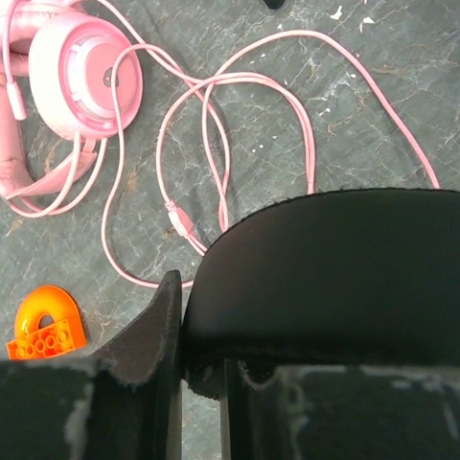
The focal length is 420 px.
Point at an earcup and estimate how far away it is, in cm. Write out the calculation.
Pixel: (78, 43)
Edges: (30, 75), (141, 75)
Size in the image = 141 − 30 = 111 px
True size ≈ 9.4 cm
Depth = focal length × true size / size in the image = 420 × 9.4 / 111 = 35.6 cm
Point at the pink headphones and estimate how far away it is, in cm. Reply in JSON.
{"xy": [41, 40], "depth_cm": 32.2}
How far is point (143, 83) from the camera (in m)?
0.400
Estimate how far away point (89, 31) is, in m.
0.336
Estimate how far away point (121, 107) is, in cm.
35.9
